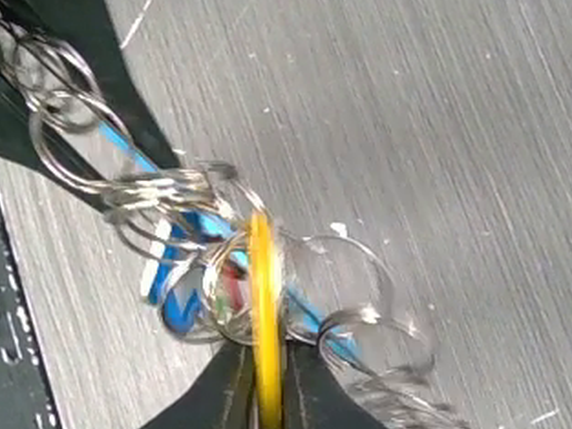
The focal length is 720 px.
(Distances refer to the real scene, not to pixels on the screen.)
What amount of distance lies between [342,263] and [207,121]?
0.117 m

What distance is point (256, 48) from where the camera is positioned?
1.431 feet

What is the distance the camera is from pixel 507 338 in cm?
39.7

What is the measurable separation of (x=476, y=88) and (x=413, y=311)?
5.24 inches

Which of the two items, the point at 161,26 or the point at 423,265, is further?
the point at 161,26

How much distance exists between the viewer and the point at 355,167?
41.9 centimetres

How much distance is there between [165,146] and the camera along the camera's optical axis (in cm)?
19.6

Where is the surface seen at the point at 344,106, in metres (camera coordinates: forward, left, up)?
(0.425, -0.034, 0.062)

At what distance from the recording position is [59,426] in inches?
16.34

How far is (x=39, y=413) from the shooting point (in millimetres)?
416

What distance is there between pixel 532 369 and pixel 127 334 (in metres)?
0.232

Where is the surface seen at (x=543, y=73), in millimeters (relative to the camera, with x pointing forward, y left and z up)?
(417, -147, 80)

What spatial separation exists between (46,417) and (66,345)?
0.044 meters

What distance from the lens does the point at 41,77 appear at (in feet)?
0.523

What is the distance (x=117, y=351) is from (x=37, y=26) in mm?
296

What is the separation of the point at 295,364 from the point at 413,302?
11.52 inches

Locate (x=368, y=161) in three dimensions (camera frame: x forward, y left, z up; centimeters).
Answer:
(41.9, -4.7, 3.0)

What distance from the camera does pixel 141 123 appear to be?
0.183 metres

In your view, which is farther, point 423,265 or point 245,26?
point 245,26

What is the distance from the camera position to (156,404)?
41.1 centimetres
